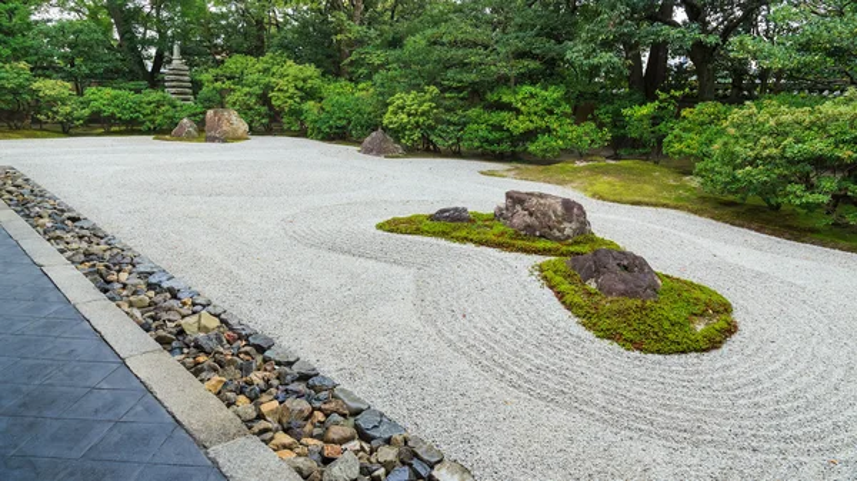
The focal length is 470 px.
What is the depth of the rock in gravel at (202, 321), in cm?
334.8
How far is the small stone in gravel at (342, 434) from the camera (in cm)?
233.8
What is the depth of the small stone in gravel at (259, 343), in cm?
319.1
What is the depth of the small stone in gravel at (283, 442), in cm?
224.5
